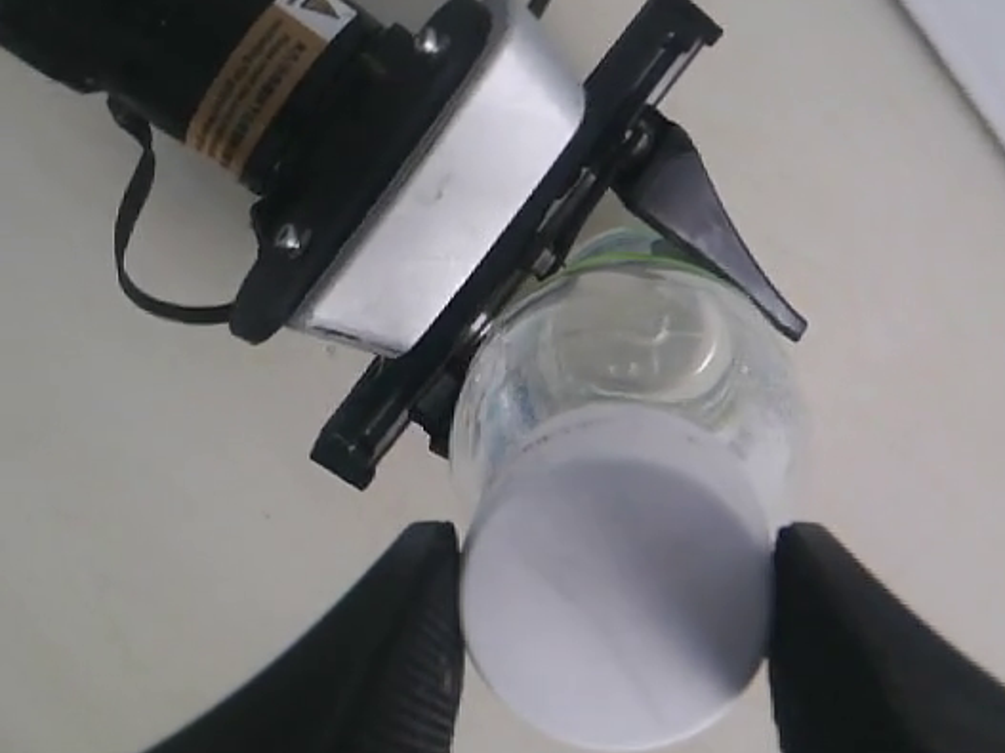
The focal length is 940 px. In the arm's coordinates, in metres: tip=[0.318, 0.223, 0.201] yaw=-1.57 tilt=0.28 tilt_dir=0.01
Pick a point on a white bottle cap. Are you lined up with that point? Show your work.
White bottle cap: pixel (615, 603)
Going straight down, the gripper lands at: (602, 373)
Offset right in the image ~ -0.001 m
Offset up in the image ~ 0.006 m, after correcting for the viewing angle (in raw pixels, the point is below the landing spot)
Image right, in the arm's axes = (cos(yaw), sin(yaw)) = (cos(-1.57), sin(-1.57)) = (0.001, -1.000)
Image up, in the arm's axes = (-sin(yaw), cos(yaw)) = (1.000, 0.001)
Move = offset right * image right + offset up * image up = -0.001 * (0.001, -1.000) + 0.006 * (1.000, 0.001) = (0.006, 0.001) m
New position = tip + move = (0.318, 0.223) + (0.006, 0.001) = (0.324, 0.224) m
Distance to move = sqrt(0.006**2 + 0.001**2) = 0.006 m
Lined up (within 0.02 m)? 0.006 < 0.02, so yes
